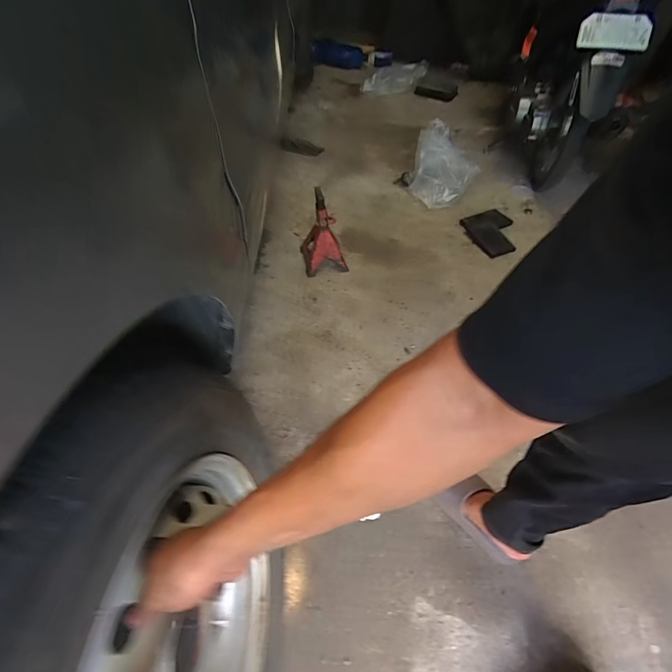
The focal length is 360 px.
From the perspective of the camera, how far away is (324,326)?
4.146ft

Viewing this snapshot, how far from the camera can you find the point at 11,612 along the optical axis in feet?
0.731

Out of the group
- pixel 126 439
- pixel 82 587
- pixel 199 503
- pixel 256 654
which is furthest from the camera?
pixel 256 654

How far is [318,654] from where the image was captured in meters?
0.732

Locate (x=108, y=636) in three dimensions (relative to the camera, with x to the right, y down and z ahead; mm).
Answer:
(-205, 271, 328)

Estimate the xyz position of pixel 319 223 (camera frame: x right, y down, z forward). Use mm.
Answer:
(-58, -409, 1324)

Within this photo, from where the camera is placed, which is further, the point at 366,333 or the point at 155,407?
the point at 366,333

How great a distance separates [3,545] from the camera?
9.15 inches

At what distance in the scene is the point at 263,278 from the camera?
1412 millimetres

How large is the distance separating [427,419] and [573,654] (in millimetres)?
874

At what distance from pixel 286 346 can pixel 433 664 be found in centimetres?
86.6

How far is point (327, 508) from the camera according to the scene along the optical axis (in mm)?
277

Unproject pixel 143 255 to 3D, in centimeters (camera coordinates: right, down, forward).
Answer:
(-65.7, -27.6, 124.4)

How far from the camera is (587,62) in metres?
1.362

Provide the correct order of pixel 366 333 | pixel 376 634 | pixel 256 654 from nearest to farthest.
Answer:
pixel 256 654 → pixel 376 634 → pixel 366 333

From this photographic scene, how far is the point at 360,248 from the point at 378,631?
1.243 meters

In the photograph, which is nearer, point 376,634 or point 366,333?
point 376,634

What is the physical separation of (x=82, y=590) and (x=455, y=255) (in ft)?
4.936

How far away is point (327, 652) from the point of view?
73.5cm

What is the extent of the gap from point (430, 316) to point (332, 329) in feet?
1.152

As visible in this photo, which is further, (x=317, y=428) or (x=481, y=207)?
(x=481, y=207)

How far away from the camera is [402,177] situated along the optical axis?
1.862 m

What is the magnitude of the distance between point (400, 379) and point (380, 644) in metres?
0.775
